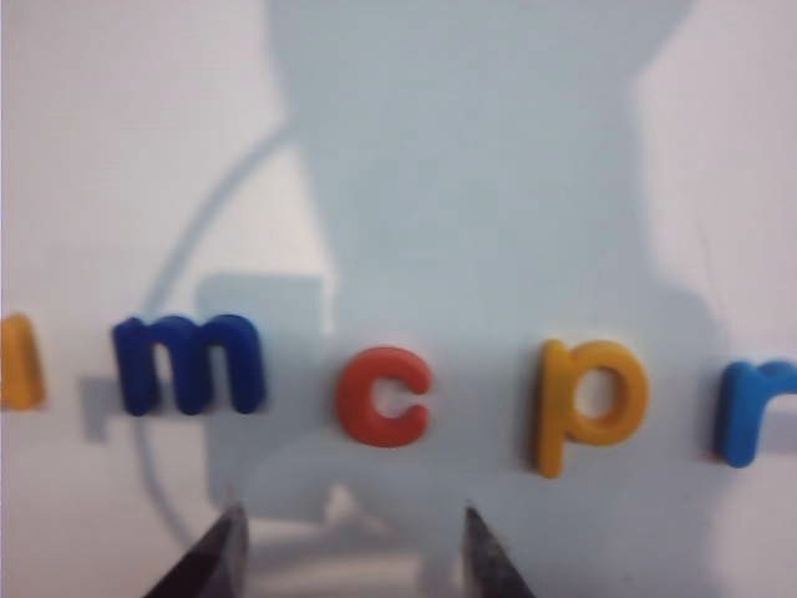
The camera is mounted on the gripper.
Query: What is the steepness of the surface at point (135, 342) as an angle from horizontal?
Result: 3 deg.
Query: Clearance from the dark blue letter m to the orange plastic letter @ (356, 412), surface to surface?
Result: 18 millimetres.
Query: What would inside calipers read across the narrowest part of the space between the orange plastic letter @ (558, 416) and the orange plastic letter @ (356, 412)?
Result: 24 millimetres.
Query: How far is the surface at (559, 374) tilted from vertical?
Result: 87 deg.
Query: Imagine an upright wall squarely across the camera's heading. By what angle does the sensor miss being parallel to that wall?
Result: 75 deg.
